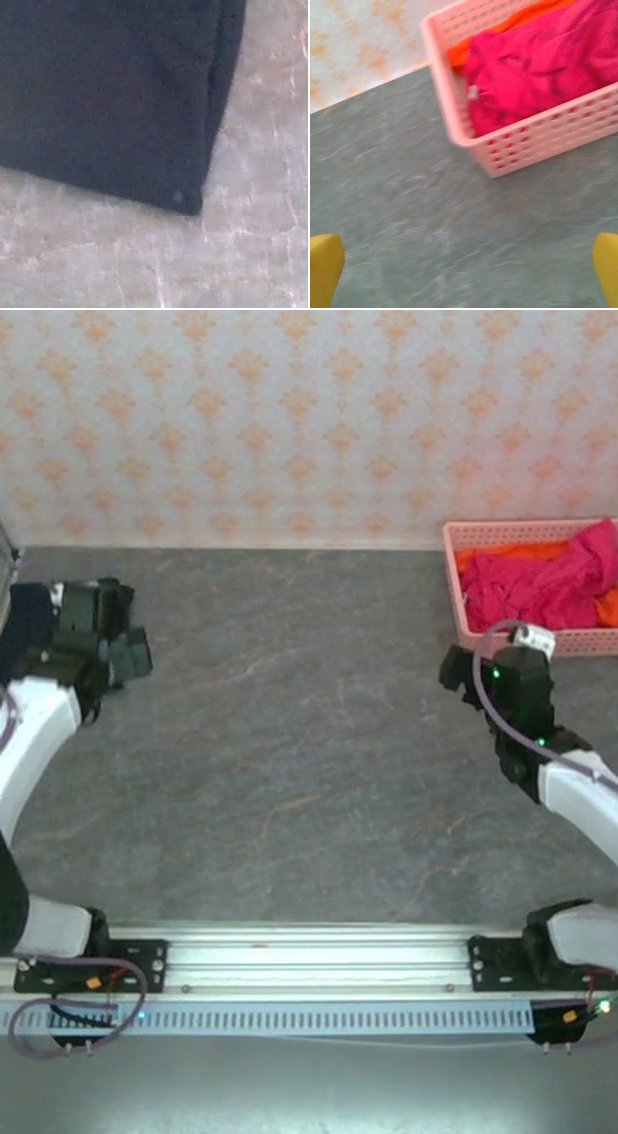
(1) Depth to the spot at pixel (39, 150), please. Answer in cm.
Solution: 27.4 centimeters
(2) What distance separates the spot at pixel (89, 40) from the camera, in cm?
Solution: 28.6 centimeters
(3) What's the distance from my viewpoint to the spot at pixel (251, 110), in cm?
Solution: 28.5 centimeters
